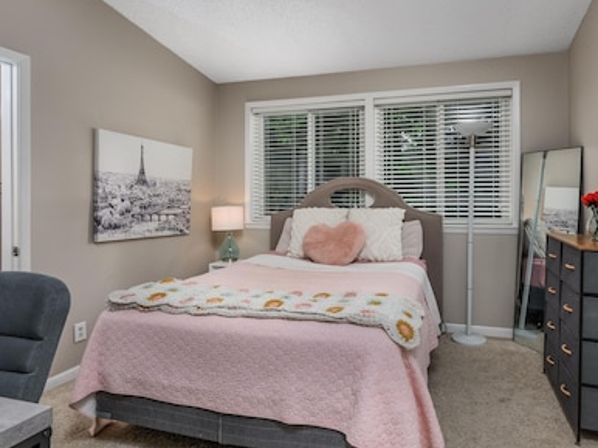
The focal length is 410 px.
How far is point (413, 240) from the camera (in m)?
3.61
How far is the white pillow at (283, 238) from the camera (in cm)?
393.8
